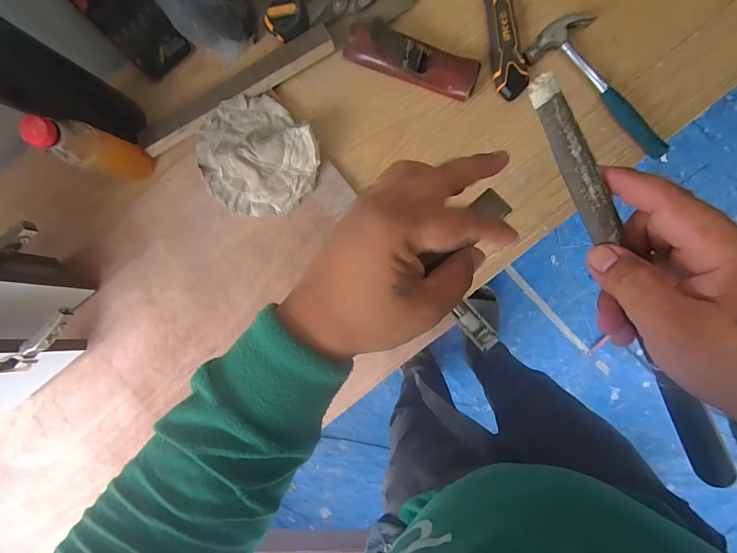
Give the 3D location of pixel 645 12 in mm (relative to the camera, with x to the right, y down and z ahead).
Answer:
(410, -391, 531)

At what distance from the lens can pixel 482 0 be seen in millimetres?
523

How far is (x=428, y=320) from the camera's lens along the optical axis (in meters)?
0.20

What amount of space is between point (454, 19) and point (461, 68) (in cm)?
8.6

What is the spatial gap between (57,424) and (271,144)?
570 mm

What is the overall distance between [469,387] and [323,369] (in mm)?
1134

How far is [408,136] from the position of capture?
1.795 ft

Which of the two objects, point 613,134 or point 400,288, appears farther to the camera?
point 613,134

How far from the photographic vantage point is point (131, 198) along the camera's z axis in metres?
0.54

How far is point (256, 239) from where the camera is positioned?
0.55 meters

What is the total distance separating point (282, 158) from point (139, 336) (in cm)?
35.5

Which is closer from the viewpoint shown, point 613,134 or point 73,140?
point 73,140

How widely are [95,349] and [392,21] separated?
2.212 ft

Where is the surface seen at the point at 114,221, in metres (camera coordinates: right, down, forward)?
(-0.391, -0.085, 0.555)

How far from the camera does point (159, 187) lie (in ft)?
1.77

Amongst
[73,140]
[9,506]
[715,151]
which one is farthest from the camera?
[715,151]

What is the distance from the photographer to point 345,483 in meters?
1.24

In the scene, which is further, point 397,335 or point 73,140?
point 73,140

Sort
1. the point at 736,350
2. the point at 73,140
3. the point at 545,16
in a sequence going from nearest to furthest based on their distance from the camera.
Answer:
the point at 736,350
the point at 73,140
the point at 545,16

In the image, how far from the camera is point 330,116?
54.8cm

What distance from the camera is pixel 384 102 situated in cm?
54.4

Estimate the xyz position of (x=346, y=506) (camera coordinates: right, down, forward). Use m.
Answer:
(-0.075, 0.794, 1.244)

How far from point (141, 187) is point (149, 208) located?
0.105 ft
